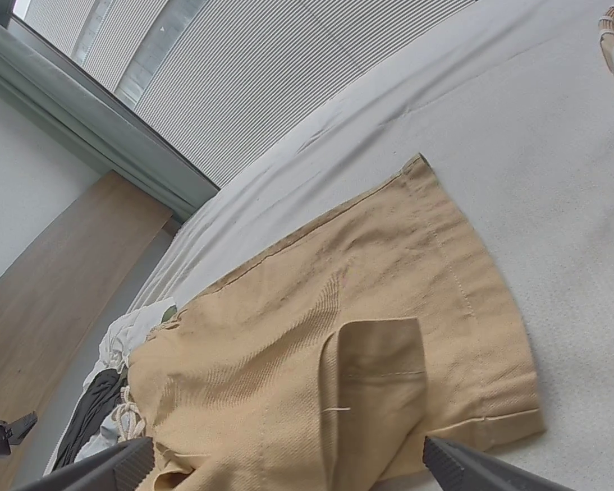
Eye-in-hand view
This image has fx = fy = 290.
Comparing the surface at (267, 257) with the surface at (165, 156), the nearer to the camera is the surface at (267, 257).
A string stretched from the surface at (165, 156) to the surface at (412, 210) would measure 1285mm.
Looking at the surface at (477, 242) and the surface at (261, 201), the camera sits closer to the surface at (477, 242).
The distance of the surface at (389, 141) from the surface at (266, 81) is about 940mm.
